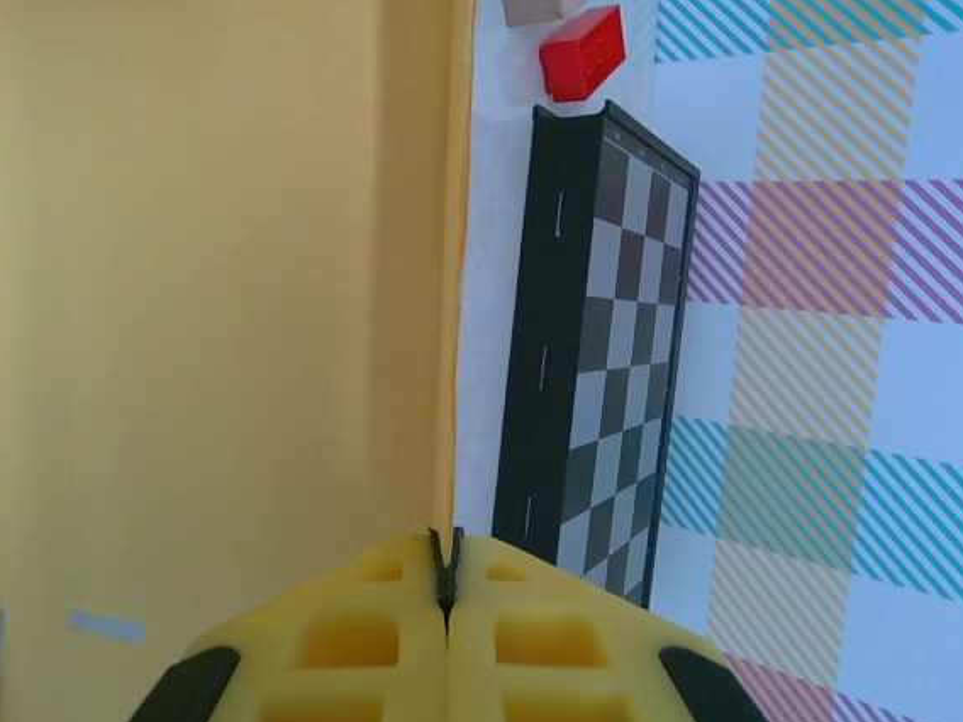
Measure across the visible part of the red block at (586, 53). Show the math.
Actual size ≈ 3.7 cm
Edge pixels: (561, 28), (607, 74)
Apparent size = √((607 − 561)² + (74 − 28)²) = 65 px
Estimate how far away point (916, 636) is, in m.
0.43
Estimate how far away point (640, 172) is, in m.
0.38
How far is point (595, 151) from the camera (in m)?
0.33
